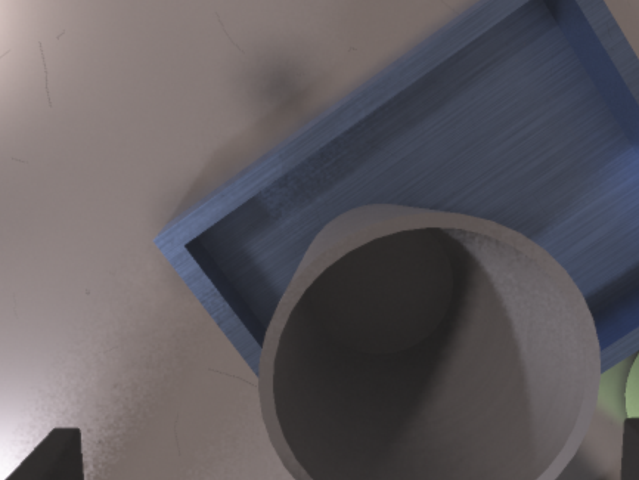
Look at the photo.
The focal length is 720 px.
the tray at (x=496, y=151) ↔ the cup at (x=427, y=369) distance (cm): 6.9
the tray at (x=496, y=151) distance from viewpoint (cm): 22.0
the cup at (x=427, y=369) distance from lens (cm): 21.3
camera-to-spot at pixel (x=413, y=16) distance (cm): 21.3
true distance the spot at pixel (x=561, y=316) to the spot at pixel (x=356, y=6) (cm): 10.9
the spot at pixel (x=356, y=6) camera depth (cm): 21.2
